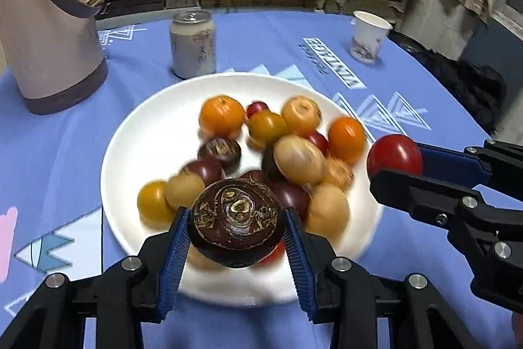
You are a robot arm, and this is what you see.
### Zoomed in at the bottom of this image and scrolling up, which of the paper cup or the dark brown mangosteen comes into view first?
the dark brown mangosteen

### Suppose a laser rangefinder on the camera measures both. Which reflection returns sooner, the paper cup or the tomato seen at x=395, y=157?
the tomato

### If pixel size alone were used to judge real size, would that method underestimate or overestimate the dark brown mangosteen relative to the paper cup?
overestimate

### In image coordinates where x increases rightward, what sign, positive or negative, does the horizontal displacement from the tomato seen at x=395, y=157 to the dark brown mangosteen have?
negative

